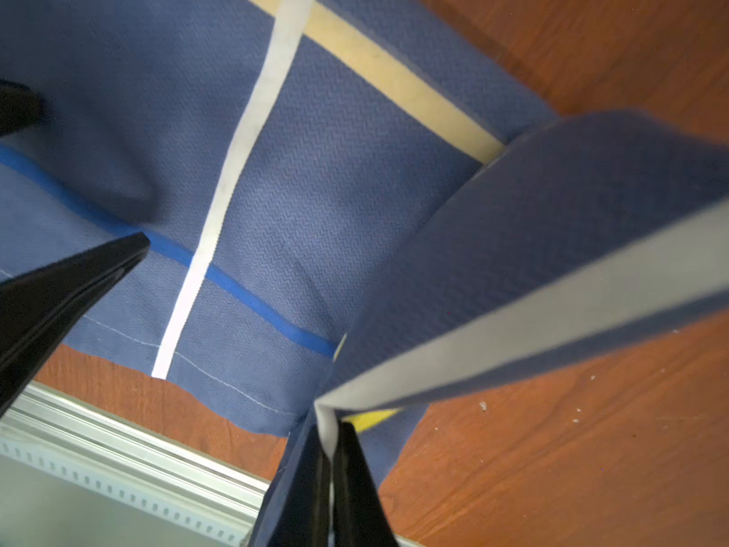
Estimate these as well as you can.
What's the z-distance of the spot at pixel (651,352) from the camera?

approximately 15.3 cm

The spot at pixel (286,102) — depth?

approximately 10.3 cm

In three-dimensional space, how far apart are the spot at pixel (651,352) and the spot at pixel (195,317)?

approximately 21.9 cm

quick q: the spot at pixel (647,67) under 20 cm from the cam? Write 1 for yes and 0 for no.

1

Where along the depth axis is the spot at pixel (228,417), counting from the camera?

approximately 19.4 cm

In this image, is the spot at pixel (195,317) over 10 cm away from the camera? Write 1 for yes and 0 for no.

1

